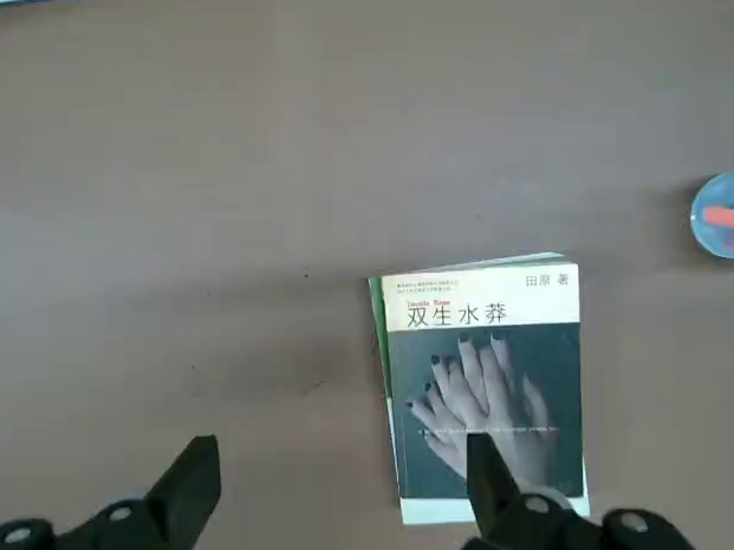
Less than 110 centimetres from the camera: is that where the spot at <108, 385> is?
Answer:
yes
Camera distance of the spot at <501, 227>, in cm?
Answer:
It's roughly 44.7 centimetres from the lens.
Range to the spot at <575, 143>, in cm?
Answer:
That's 43.5 centimetres.
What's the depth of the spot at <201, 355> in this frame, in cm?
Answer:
48.0 centimetres.
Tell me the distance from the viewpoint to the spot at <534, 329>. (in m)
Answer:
Roughly 0.391 metres.
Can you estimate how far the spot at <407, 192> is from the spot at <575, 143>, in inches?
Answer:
Close to 6.6 inches.
